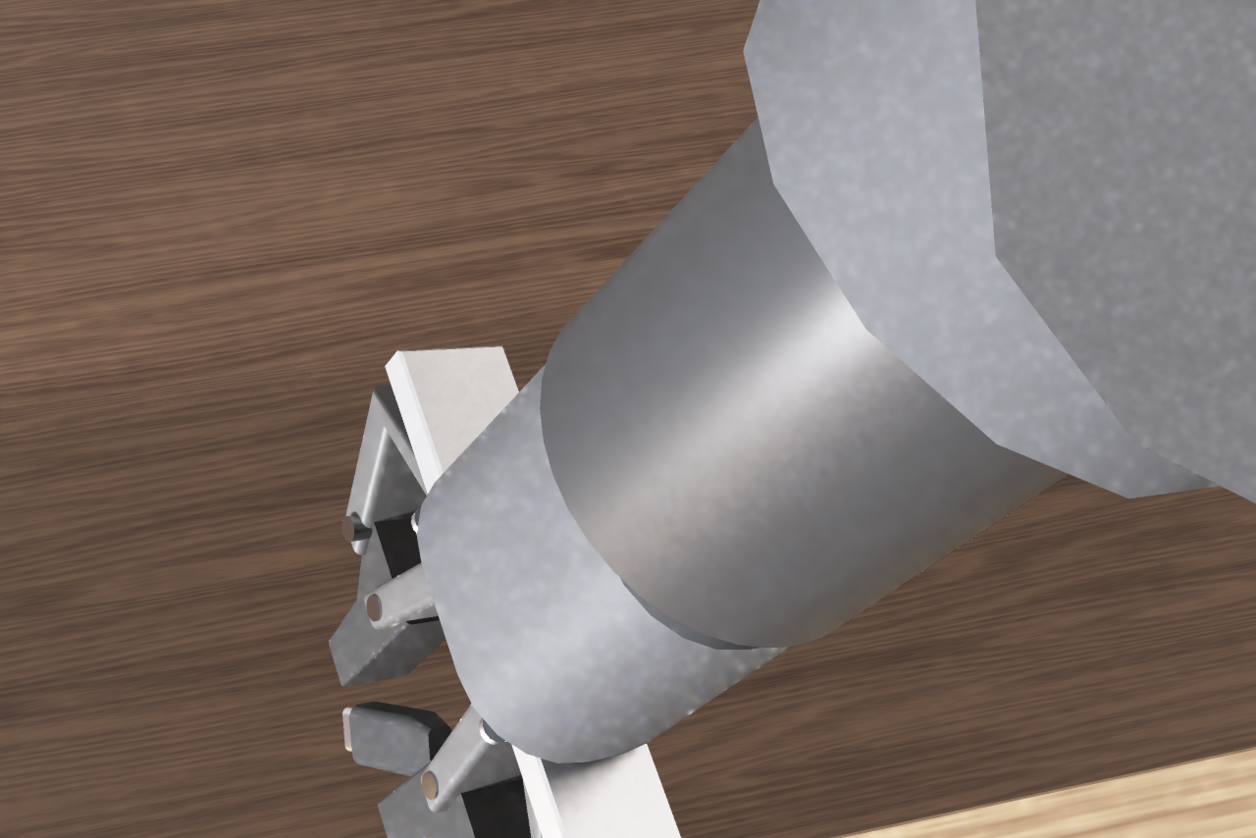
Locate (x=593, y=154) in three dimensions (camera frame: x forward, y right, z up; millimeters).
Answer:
(2050, -41, 311)

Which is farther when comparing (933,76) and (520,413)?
(520,413)

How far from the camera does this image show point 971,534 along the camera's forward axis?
206 mm

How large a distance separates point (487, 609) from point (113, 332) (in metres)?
1.681

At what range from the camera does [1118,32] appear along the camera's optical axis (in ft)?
0.365

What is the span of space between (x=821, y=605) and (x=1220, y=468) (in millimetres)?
82

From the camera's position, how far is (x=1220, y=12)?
0.109m

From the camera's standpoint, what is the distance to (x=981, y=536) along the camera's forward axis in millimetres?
1657

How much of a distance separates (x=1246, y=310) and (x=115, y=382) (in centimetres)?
176.1

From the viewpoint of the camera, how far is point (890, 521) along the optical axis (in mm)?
197

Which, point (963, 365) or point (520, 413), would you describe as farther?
point (520, 413)

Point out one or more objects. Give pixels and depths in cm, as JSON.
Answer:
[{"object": "plug", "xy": [393, 736], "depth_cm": 30.7}]

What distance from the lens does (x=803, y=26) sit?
168 millimetres

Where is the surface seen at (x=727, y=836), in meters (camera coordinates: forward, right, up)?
(1.438, 0.082, -0.344)

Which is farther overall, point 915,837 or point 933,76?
point 915,837

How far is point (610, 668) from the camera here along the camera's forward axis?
235 millimetres

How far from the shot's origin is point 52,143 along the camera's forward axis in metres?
2.059

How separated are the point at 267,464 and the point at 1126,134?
1.646m
